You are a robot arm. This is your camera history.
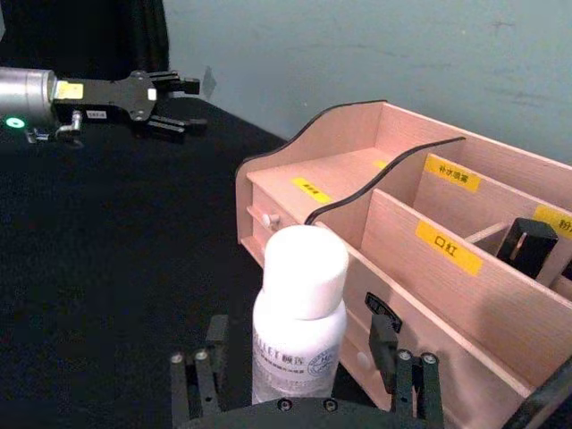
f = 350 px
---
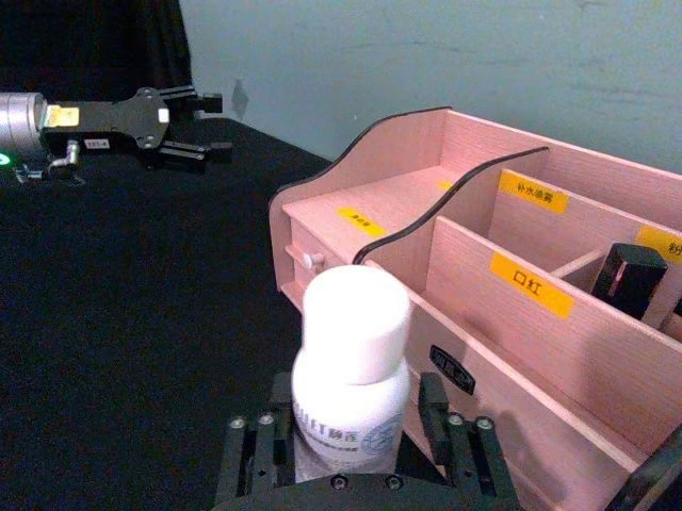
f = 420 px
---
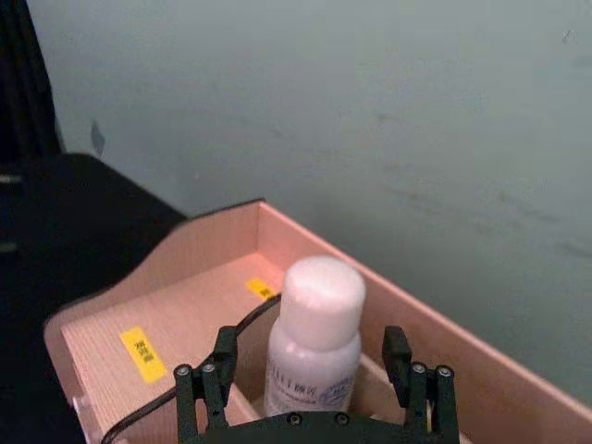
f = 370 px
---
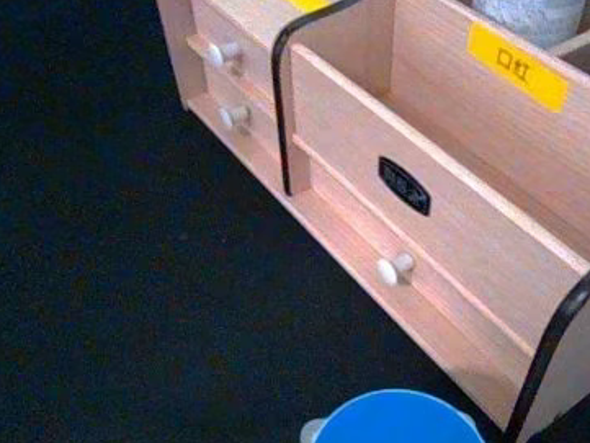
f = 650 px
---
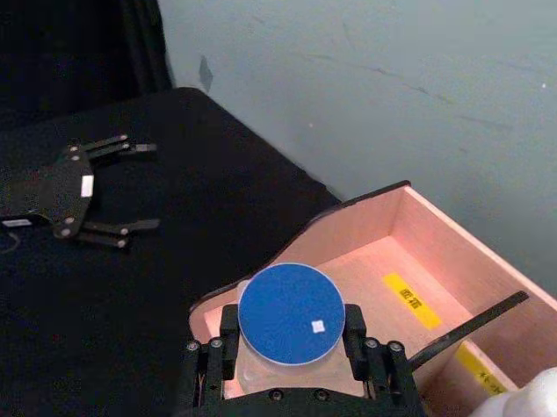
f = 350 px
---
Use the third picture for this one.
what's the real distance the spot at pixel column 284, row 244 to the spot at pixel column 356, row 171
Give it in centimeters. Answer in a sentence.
distance from the spot at pixel column 284, row 244 to the spot at pixel column 356, row 171 is roughly 9.6 centimetres
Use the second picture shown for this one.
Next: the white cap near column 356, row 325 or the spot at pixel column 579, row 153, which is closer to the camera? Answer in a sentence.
When the white cap near column 356, row 325 and the spot at pixel column 579, row 153 are compared by distance to the camera, the closer is the white cap near column 356, row 325.
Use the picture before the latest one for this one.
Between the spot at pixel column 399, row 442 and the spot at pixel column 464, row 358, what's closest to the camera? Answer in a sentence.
Of the spot at pixel column 399, row 442 and the spot at pixel column 464, row 358, the lower depth value goes to the spot at pixel column 399, row 442.
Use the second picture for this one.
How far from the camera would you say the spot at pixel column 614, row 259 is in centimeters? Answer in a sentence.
Judging by eye, the spot at pixel column 614, row 259 is 20.6 centimetres from the camera.
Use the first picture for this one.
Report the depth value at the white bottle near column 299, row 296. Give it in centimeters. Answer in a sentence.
Along the camera's viewing axis, the white bottle near column 299, row 296 is 13.9 centimetres out.
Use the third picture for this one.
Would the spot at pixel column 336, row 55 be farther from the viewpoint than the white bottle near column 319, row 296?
Yes
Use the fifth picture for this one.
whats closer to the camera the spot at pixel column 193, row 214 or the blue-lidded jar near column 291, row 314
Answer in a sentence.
Between the spot at pixel column 193, row 214 and the blue-lidded jar near column 291, row 314, the one that comes first in depth is the blue-lidded jar near column 291, row 314.
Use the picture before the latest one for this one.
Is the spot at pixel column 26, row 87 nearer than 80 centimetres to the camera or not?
Yes
